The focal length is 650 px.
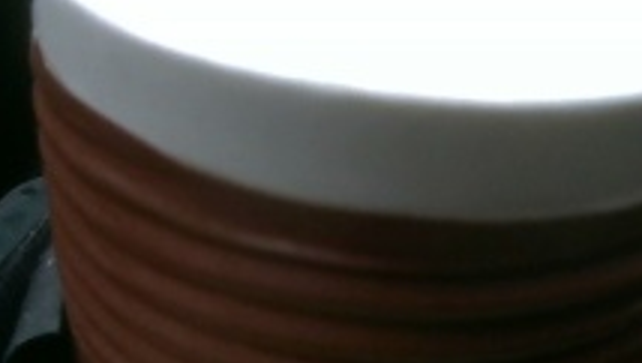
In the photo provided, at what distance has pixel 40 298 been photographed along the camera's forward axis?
73mm

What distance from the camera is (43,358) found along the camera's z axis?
0.071 metres

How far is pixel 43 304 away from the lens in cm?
7.3

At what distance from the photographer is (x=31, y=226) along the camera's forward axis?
7.8 centimetres

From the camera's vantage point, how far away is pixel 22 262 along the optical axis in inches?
2.90

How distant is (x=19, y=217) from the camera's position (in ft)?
0.260
